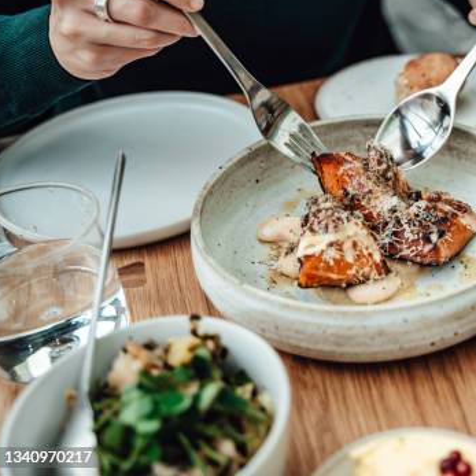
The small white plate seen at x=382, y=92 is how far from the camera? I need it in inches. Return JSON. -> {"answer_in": 39.3}
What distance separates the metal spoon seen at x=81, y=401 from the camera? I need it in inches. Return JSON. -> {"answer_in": 23.9}
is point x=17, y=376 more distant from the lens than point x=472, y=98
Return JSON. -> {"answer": false}
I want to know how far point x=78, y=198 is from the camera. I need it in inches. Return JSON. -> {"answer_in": 28.9}
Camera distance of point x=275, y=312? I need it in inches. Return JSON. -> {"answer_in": 26.3}
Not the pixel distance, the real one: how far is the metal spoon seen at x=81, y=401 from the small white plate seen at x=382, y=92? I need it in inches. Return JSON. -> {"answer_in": 18.1}
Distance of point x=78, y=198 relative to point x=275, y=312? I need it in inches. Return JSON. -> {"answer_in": 6.2}
